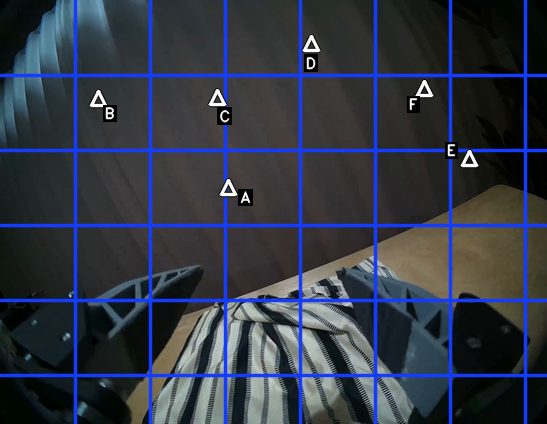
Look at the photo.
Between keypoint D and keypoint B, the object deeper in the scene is keypoint B.
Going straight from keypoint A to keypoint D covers 0.646 m.
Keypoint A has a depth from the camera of 0.878 m.
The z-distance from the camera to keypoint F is 0.691 m.
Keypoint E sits 0.740 m from the camera.
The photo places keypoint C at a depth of 0.779 m.
